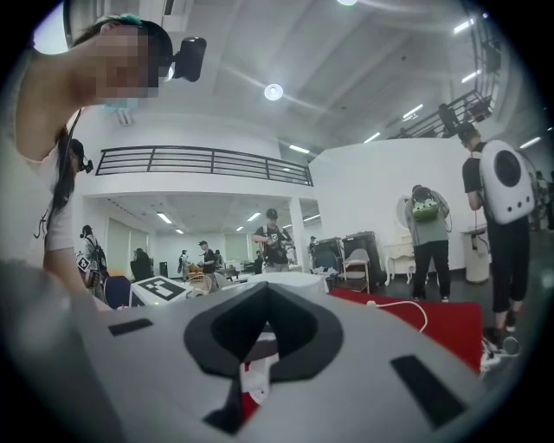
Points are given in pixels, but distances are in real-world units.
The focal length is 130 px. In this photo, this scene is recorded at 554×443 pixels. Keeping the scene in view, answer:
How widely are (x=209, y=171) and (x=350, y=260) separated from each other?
321.5cm

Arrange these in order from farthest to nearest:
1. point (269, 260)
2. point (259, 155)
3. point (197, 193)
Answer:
point (259, 155), point (197, 193), point (269, 260)

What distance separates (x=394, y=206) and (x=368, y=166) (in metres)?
0.99

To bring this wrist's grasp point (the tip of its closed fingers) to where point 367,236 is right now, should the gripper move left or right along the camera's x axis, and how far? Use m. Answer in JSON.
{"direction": "right", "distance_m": 1.628}

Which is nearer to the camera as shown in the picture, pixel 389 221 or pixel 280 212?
pixel 389 221

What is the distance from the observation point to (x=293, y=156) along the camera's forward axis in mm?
4125

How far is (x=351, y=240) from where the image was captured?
2.15m

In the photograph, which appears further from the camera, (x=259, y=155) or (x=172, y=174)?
(x=259, y=155)

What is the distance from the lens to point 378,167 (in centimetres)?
209.9

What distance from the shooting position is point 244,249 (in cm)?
526.5

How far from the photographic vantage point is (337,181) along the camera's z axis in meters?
3.02

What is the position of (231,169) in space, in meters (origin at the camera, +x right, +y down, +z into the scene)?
(-0.994, -1.209, 2.900)

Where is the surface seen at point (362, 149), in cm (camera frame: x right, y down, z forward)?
(196.0, -157.7, 237.2)

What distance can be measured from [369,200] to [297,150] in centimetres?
301.1

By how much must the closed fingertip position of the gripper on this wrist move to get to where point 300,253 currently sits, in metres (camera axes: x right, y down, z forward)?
(0.649, 0.747, 2.917)

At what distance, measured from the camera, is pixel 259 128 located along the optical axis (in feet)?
11.80

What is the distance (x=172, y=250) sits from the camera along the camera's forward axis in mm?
4607

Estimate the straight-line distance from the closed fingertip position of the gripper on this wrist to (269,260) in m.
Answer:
1.73

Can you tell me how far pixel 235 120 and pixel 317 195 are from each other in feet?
10.86

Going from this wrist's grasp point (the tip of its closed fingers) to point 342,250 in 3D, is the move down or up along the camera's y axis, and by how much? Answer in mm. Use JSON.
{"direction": "down", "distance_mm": 545}

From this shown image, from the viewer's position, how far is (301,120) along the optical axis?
12.468 feet

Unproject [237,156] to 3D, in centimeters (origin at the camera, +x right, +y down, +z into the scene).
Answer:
(-90.9, -161.9, 305.1)

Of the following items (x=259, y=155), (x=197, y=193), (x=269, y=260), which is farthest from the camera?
(x=259, y=155)

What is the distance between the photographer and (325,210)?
334.6 cm

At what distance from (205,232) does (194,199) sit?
2854 mm

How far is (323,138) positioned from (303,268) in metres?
4.83

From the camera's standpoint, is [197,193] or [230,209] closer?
[197,193]
